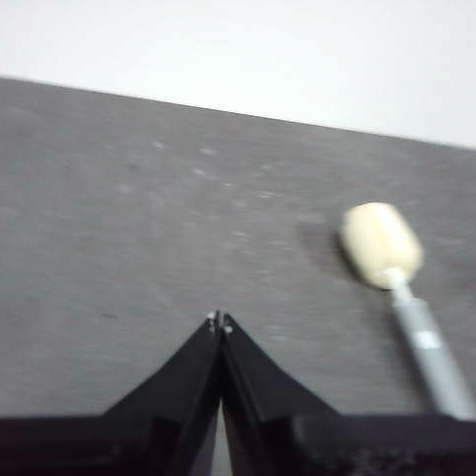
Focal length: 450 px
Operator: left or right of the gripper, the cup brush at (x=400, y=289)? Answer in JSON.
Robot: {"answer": "right"}
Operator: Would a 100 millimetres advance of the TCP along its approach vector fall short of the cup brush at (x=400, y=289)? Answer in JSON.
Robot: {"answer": true}
